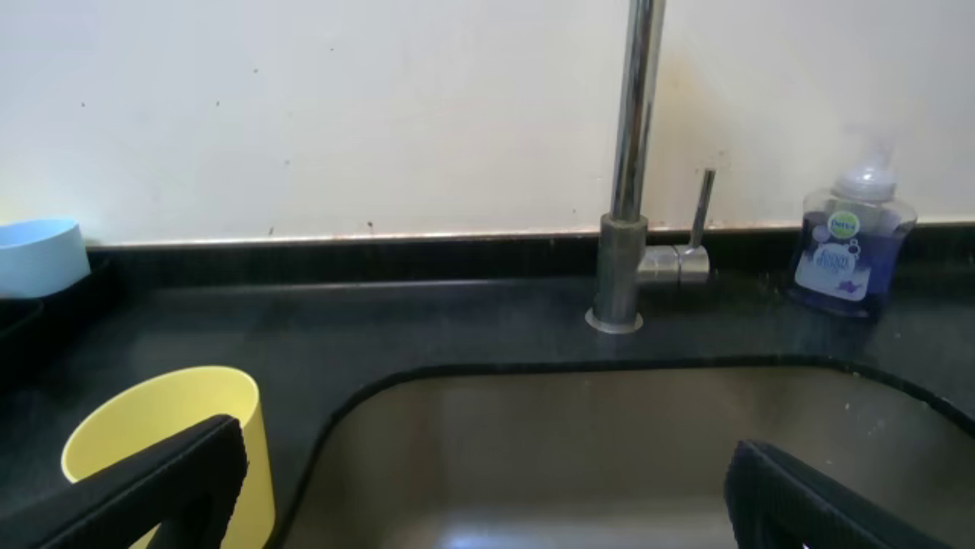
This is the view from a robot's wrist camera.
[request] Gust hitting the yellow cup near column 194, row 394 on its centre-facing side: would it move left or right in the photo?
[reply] left
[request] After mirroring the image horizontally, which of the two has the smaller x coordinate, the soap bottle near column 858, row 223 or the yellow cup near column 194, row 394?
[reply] the soap bottle
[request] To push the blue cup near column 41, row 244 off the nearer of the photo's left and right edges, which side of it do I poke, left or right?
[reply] right
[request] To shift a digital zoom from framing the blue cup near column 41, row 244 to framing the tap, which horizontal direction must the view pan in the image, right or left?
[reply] right
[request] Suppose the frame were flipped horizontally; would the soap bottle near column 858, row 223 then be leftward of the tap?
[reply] yes
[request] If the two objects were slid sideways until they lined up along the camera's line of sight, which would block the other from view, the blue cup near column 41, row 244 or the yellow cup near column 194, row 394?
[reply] the yellow cup
